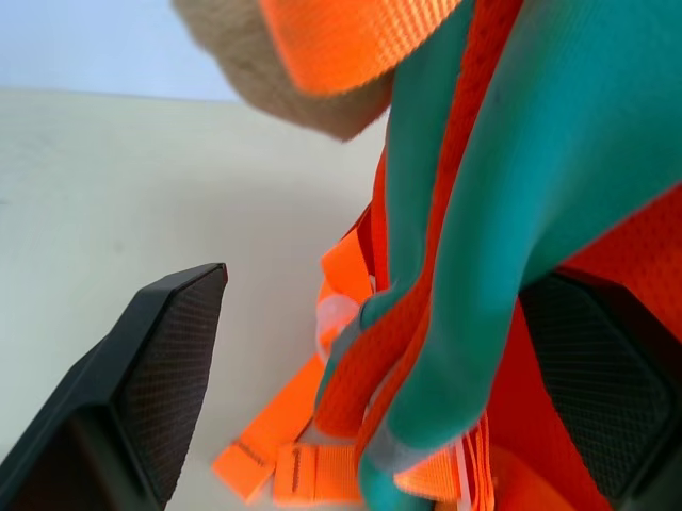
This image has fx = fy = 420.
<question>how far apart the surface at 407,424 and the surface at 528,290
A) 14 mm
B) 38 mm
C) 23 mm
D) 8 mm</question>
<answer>B) 38 mm</answer>
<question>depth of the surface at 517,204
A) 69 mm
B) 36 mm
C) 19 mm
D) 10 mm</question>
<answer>A) 69 mm</answer>
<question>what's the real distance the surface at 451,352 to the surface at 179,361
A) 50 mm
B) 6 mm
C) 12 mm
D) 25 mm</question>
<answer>A) 50 mm</answer>
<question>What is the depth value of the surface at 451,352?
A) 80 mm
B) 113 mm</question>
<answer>A) 80 mm</answer>
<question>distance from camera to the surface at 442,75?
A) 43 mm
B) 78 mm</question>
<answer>B) 78 mm</answer>
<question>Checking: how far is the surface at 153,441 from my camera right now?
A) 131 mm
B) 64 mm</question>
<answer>B) 64 mm</answer>
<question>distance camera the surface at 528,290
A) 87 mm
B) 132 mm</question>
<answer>A) 87 mm</answer>
